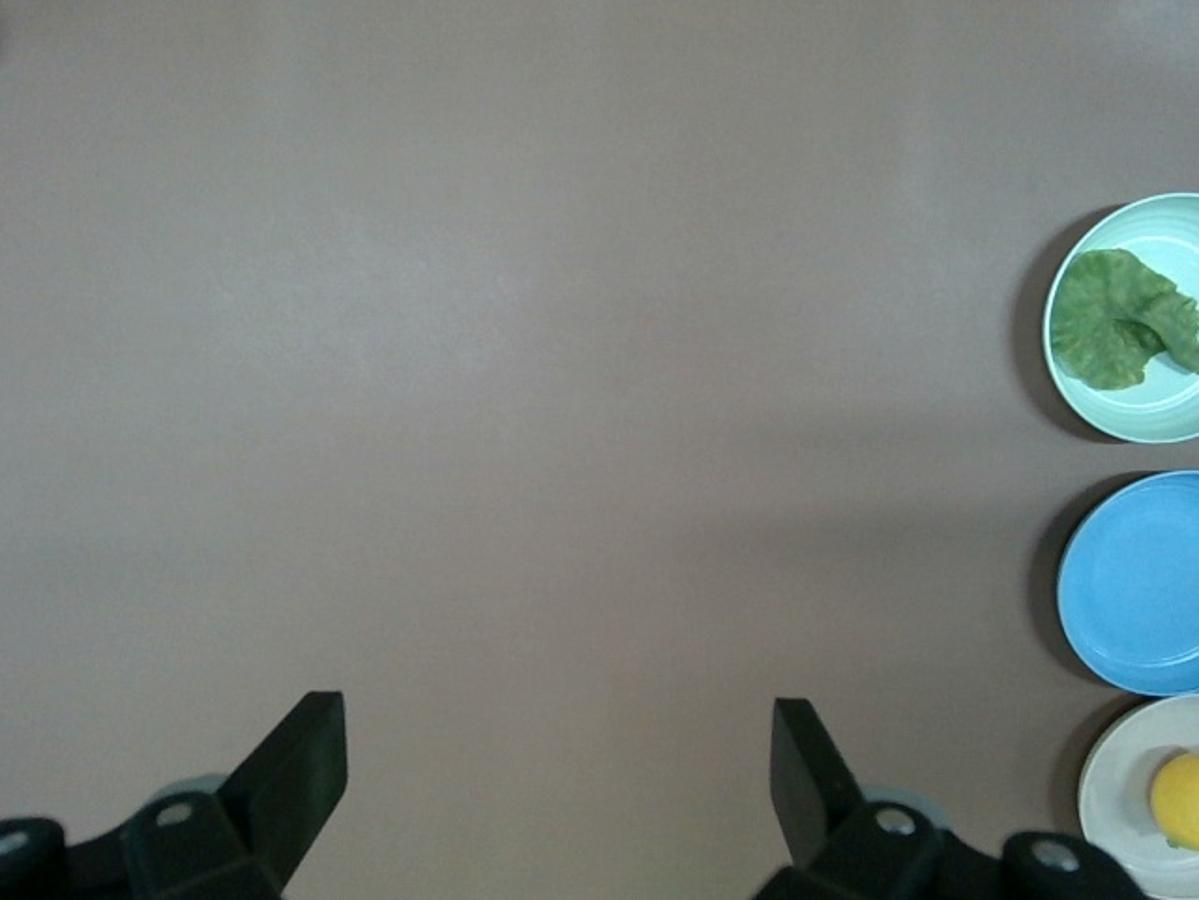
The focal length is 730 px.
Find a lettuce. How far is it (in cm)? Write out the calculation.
Position in the image: (1121, 314)
Edges: (1124, 250), (1124, 387)
Size in pixels = 387 − 250 = 137 px
Real size ≈ 11.1 cm
Depth = focal length × real size / size in pixels = 730 × 11.1 / 137 = 59.1 cm
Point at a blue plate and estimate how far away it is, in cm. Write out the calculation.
Position in the image: (1130, 563)
Edges: (1128, 486), (1128, 689)
Size in pixels = 689 − 486 = 203 px
Real size ≈ 17.7 cm
Depth = focal length × real size / size in pixels = 730 × 17.7 / 203 = 63.7 cm
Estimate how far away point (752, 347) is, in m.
0.61
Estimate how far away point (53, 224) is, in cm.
60.7
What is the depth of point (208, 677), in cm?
65.7
